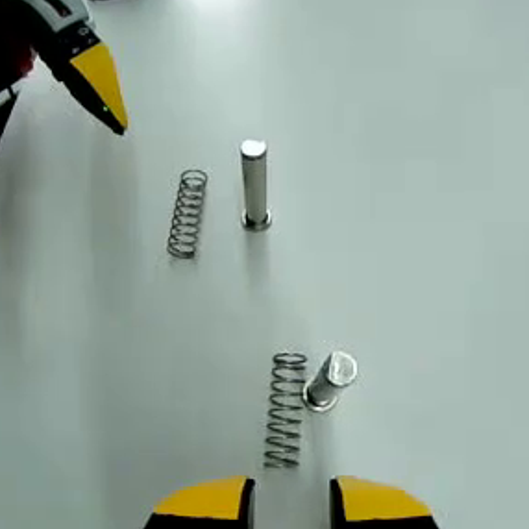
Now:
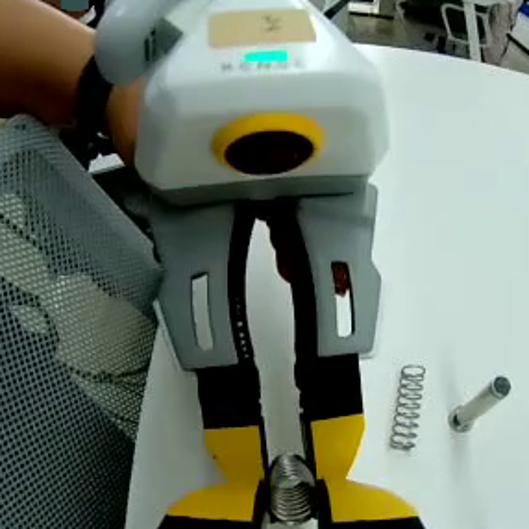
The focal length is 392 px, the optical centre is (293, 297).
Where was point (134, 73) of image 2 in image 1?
moved
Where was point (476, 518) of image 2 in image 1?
[293, 333]
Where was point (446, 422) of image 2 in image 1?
[244, 230]
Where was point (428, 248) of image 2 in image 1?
[230, 82]
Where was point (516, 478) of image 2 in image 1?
[344, 283]
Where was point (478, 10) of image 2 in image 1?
out of view
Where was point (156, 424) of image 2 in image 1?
out of view
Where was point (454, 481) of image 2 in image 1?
[258, 292]
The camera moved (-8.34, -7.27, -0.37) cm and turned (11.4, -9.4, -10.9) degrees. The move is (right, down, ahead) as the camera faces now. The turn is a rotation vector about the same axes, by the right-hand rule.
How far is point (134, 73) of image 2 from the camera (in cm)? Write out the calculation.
Same point in image 1: it moved, so can't triangulate
Estimated depth ≈ 8.8 cm
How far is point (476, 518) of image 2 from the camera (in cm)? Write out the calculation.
Same point in image 1: (293, 333)
Lens distortion: too large to triangulate
Estimated depth ≈ 18.5 cm
